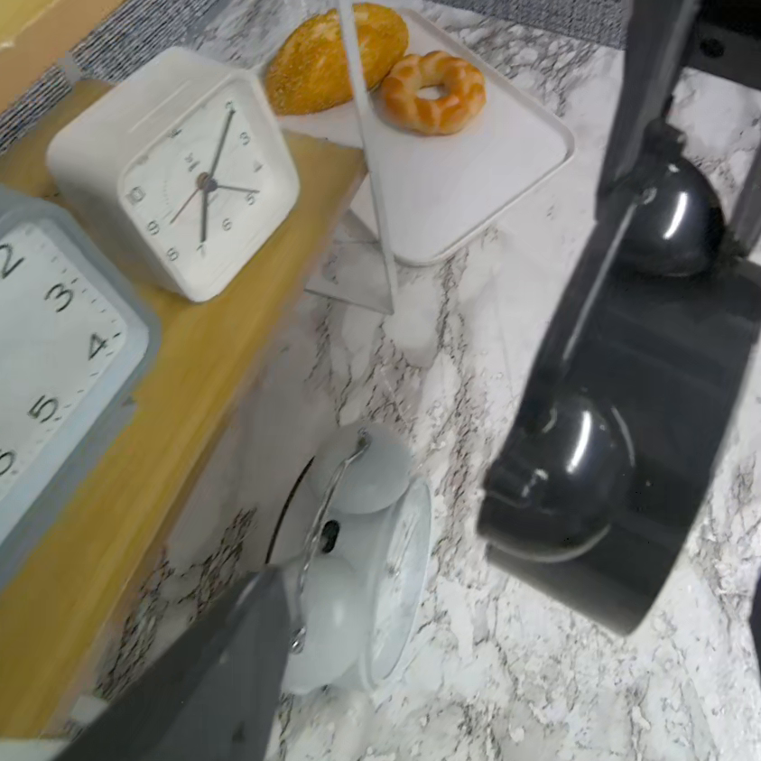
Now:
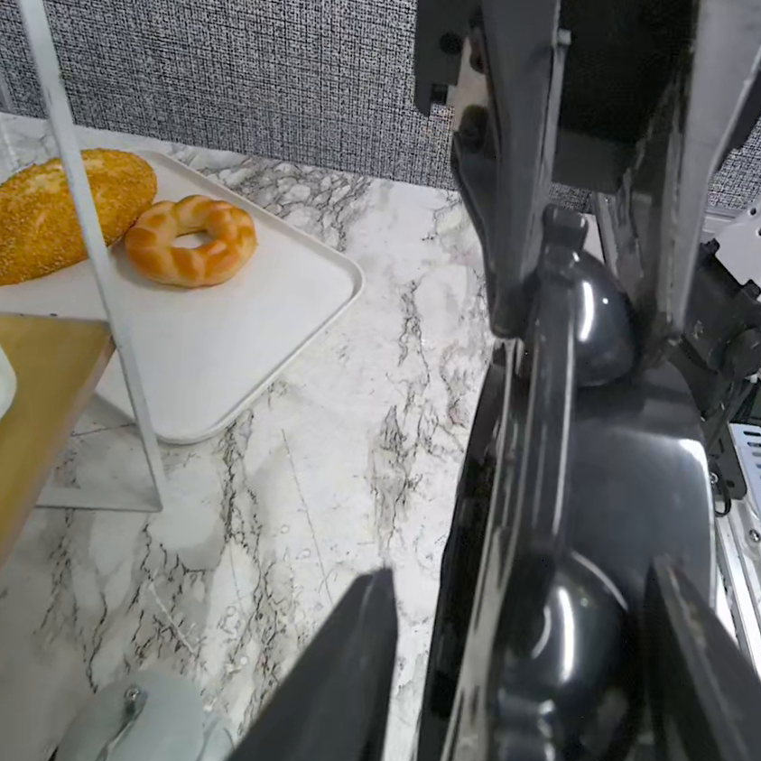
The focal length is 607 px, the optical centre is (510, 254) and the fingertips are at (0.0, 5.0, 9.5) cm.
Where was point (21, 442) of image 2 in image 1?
[301, 233]
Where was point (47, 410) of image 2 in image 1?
[318, 212]
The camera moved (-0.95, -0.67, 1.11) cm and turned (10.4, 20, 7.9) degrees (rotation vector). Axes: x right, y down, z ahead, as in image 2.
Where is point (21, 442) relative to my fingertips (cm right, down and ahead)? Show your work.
Match in image 1: (301, 233)
Lens distortion: small, but non-square pixels can throw off triangulation
Depth ≈ 25.5 cm
Right of the camera ≈ -20.7 cm
Down from the camera ≈ 7.4 cm
From the fingertips = (right, down, depth) − fingertips = (-20.7, 7.4, 25.5) − (0.0, 5.0, 9.5) = (-20.7, 2.4, 16.0) cm
Would closing now pinch that exact spot? no
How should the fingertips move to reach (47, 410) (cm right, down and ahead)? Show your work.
Match in image 1: (318, 212)
Lens distortion: small, but non-square pixels can throw off triangulation
Depth ≈ 26.7 cm
Right of the camera ≈ -20.5 cm
Down from the camera ≈ 6.4 cm
From the fingertips = (right, down, depth) − fingertips = (-20.5, 6.4, 26.7) − (0.0, 5.0, 9.5) = (-20.5, 1.4, 17.2) cm
Would closing now pinch that exact spot? no
